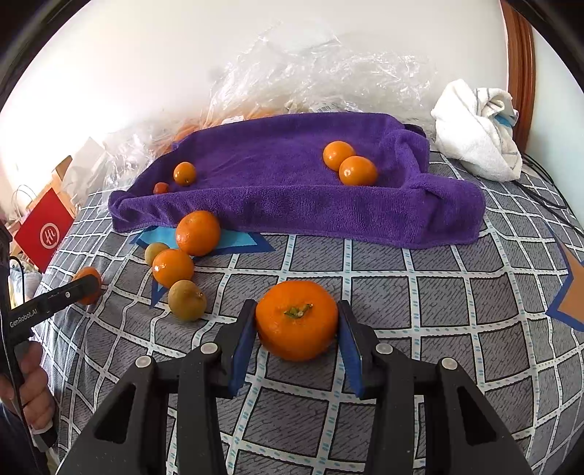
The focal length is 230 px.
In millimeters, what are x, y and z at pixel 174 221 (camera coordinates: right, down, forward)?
(-124, -28, 204)

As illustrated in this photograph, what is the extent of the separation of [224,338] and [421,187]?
150 mm

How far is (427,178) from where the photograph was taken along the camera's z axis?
0.451 ft

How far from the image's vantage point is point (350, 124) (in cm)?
27.7

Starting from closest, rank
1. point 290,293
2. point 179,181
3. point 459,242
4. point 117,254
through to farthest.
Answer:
point 290,293 → point 459,242 → point 117,254 → point 179,181

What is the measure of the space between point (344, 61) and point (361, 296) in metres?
0.393

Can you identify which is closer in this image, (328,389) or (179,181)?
(328,389)

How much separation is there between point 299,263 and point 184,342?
9.5 centimetres

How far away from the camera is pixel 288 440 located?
7.9cm

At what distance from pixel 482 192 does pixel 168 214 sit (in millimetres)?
282

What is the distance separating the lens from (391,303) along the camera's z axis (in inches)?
4.90

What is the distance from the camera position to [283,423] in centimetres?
8.7

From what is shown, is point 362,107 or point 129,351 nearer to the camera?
point 129,351

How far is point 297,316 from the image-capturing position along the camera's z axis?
0.101 metres

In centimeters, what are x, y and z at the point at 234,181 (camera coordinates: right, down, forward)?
(-7.1, -7.7, 24.3)

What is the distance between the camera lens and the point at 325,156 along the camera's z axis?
8.47 inches

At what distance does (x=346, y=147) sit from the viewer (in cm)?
20.6

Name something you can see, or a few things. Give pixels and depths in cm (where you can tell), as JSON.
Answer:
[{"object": "towel", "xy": [299, 197], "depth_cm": 15.8}, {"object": "rag", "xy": [475, 128]}]
